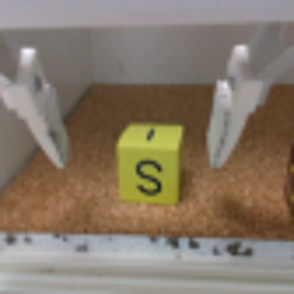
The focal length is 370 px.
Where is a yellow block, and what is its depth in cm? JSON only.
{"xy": [148, 155], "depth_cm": 19.1}
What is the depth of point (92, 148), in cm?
27.4
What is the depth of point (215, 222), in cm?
18.8
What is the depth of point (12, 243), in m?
0.190
